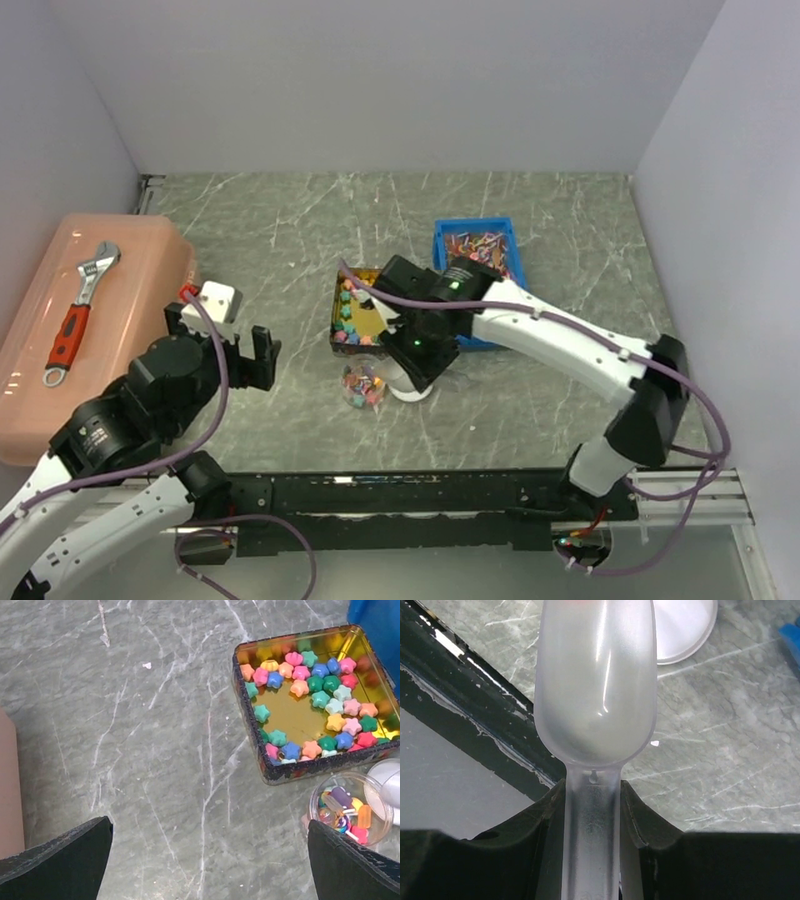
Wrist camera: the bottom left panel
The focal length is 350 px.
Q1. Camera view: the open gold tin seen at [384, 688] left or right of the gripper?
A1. It's right for the open gold tin seen at [384, 688].

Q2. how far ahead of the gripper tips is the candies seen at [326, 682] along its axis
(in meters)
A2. That'd be 0.311 meters.

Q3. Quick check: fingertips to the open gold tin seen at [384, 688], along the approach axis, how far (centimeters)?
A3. 27.5 centimeters more.

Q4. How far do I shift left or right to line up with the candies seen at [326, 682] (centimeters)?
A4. 14.0 centimeters to the right, more or less.

